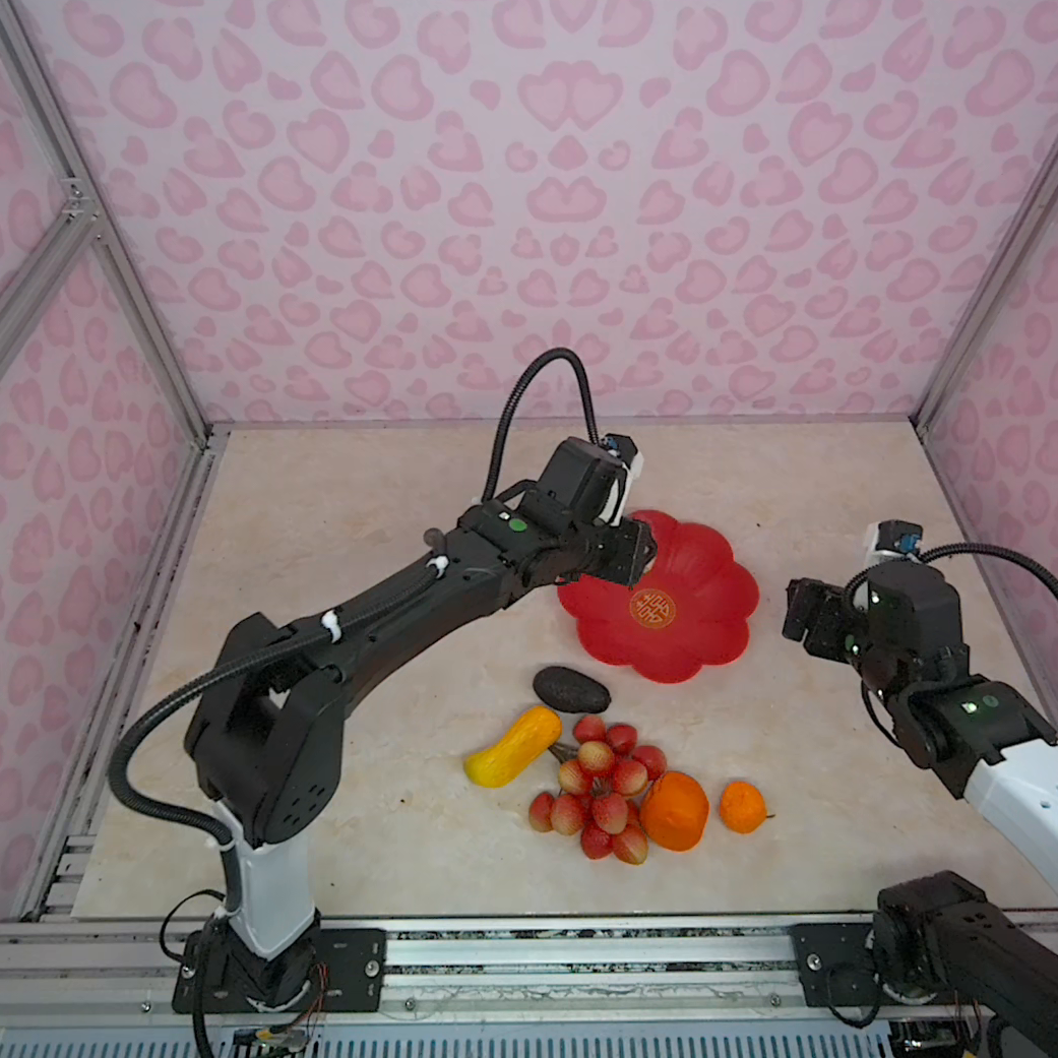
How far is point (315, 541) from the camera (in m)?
1.093
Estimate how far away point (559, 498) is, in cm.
67.1
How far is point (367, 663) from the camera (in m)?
0.499
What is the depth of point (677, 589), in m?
1.037
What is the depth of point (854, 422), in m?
1.246
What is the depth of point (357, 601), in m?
0.540
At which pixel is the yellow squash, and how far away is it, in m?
(491, 765), 0.841 m
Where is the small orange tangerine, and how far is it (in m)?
(742, 804), 0.811 m
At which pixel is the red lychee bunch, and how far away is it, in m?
(607, 776), 0.796 m
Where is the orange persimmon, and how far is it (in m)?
(675, 807), 0.792 m
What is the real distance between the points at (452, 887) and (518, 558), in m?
0.417
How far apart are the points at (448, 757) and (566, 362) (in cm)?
48.6
